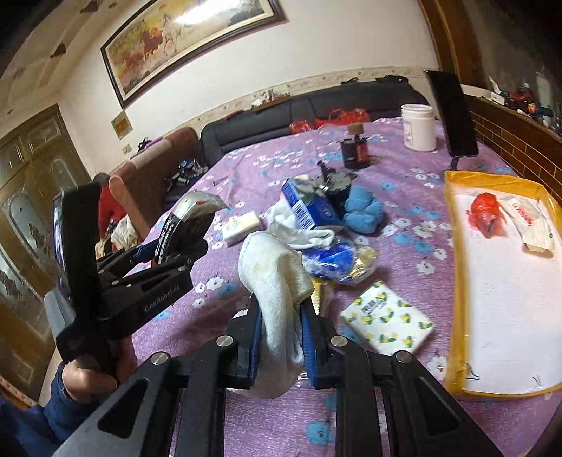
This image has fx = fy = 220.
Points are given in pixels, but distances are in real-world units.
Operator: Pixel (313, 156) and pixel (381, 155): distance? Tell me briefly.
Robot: ~6.9 inches
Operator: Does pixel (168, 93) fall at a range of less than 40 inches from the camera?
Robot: No
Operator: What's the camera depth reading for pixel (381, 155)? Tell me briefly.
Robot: About 16.7 inches from the camera.
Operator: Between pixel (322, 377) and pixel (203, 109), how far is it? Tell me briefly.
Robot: Approximately 85.7 inches.
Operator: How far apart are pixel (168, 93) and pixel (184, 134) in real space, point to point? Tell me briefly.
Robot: Close to 21.7 inches.
